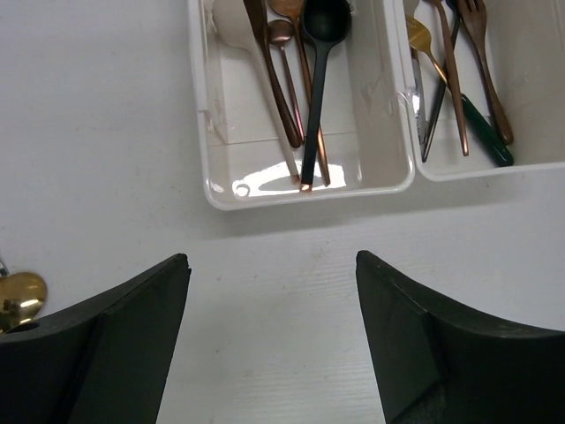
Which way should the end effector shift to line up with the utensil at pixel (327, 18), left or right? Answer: Right
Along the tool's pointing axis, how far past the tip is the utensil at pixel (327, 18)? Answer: 25.2 cm
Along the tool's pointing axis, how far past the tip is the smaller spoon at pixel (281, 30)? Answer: 25.6 cm
